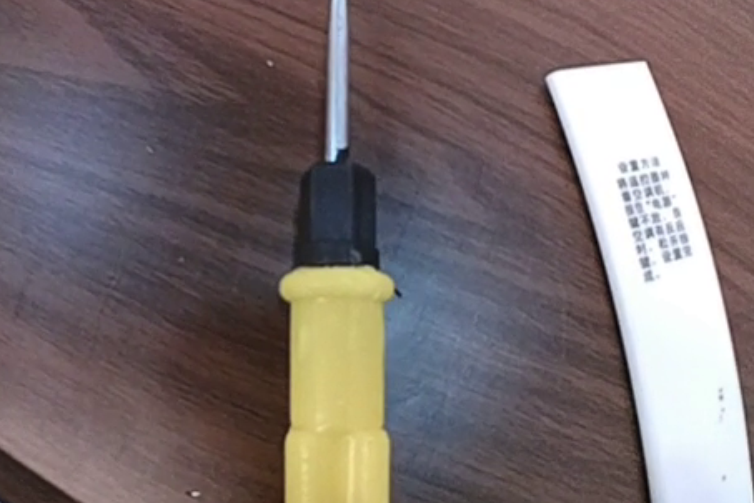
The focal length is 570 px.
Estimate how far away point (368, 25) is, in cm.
12.3
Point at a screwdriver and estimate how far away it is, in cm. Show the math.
Position in the image: (338, 457)
Edges: (290, 311), (383, 311)
Span in the image = 383 - 290 = 93 px
Physical span ≈ 1.4 cm
Distance = focal length · physical span / span in the image = 570 · 1.4 / 93 = 8.6 cm
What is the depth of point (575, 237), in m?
0.115
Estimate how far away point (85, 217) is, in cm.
11.5
